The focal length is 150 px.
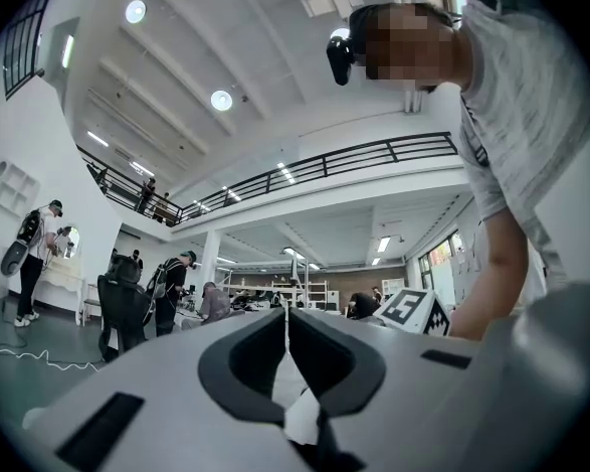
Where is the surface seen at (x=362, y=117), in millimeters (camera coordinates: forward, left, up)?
(2874, -1614, 2772)

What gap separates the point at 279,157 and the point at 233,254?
405.1cm

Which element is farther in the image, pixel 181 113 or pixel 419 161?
pixel 181 113

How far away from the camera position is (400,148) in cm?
224.8

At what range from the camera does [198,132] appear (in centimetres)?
413.3

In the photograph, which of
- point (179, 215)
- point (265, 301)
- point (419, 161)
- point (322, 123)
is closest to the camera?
point (419, 161)

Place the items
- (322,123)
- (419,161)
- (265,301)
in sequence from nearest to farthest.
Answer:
1. (419,161)
2. (265,301)
3. (322,123)

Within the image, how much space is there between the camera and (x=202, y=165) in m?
4.978

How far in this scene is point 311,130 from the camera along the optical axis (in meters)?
3.333

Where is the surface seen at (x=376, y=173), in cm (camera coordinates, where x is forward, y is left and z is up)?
(200.4, -120.3, 91.0)

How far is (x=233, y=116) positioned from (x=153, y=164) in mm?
4426

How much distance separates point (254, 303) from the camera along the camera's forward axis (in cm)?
237.1

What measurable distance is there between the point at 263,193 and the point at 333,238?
7.327 ft

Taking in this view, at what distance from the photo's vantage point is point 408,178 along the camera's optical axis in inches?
72.69

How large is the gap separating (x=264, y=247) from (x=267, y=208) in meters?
2.512

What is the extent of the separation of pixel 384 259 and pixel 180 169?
9.721m

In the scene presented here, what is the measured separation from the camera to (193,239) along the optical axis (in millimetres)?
3949

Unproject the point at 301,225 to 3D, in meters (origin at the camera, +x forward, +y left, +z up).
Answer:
(3.568, -0.143, 0.238)

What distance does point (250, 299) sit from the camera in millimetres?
2472

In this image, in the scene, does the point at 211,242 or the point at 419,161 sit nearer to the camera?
the point at 419,161

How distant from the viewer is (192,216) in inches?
173.00

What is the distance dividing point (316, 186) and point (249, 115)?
380.8 centimetres

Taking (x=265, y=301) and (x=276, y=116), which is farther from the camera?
(x=276, y=116)
